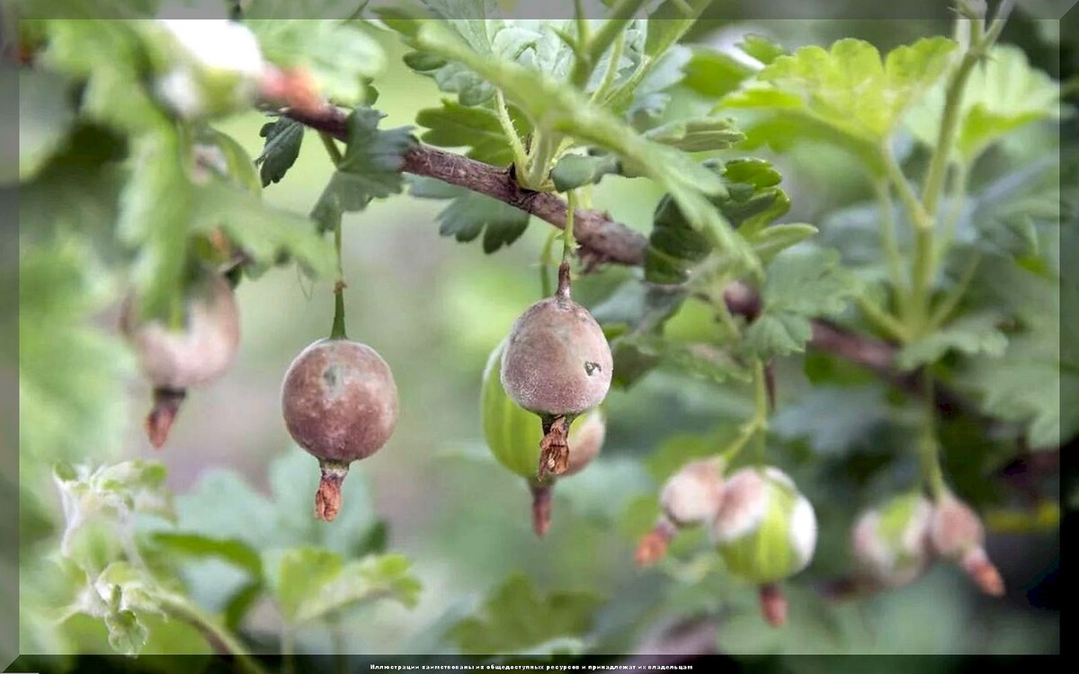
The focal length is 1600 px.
The segment joining point <75, 273> and the brown stem @ <614, 242> has a length of 0.088 meters.
The segment joining the diseased gooseberry @ <556, 368> and the berry stem @ <340, 280> has a length of 0.033 meters.
The segment joining point <1070, 236> and point <42, 447> has a length of 0.231 meters.
